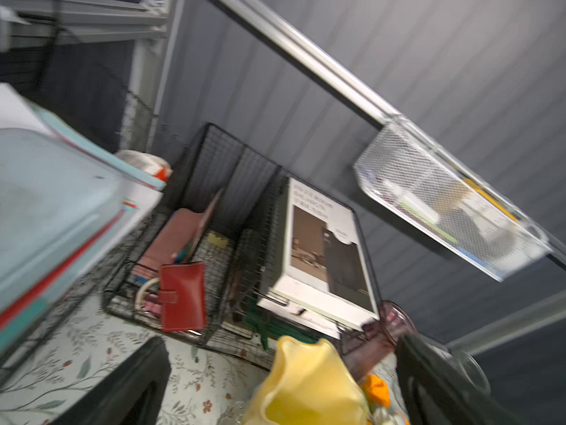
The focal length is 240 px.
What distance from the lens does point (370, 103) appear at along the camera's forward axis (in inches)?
17.66

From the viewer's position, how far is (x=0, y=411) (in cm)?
29.0

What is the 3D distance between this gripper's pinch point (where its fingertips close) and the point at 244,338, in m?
0.455

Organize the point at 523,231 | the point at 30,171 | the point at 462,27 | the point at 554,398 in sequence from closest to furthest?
the point at 30,171 → the point at 462,27 → the point at 523,231 → the point at 554,398

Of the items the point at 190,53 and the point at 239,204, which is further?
the point at 239,204

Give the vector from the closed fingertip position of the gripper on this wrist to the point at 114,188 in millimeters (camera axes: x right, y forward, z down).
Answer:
(-126, 81, -67)

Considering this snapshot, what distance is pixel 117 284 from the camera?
0.439 m

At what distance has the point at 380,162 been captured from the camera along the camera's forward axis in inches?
16.31

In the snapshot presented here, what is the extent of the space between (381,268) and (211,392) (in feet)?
1.765

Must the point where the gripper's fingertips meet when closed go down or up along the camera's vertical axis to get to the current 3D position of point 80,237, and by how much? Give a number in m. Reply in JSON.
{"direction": "up", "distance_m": 0.035}

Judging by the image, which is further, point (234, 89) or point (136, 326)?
point (234, 89)

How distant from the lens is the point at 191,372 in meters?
0.416

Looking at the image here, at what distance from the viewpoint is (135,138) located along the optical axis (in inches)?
20.58

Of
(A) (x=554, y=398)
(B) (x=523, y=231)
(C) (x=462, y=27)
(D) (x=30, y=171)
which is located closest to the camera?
(D) (x=30, y=171)

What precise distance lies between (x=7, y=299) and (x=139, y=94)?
460 mm

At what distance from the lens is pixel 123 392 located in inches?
2.67

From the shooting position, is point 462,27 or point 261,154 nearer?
point 462,27

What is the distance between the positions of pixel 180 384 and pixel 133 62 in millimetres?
527

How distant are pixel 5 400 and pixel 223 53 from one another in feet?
1.885

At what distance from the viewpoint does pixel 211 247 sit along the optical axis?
1.973 feet

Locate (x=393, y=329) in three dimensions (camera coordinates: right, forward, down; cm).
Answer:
(20.6, 44.7, 20.5)

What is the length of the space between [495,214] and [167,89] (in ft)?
2.243

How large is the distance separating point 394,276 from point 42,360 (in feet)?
2.592

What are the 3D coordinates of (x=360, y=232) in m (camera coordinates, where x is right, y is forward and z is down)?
(0.172, 0.532, 0.041)

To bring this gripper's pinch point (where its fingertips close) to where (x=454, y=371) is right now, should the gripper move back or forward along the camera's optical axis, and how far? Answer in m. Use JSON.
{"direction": "back", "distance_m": 0.022}

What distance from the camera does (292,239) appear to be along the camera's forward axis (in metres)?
0.388

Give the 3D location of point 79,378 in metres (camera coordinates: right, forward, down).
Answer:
(-0.297, 0.342, 0.227)
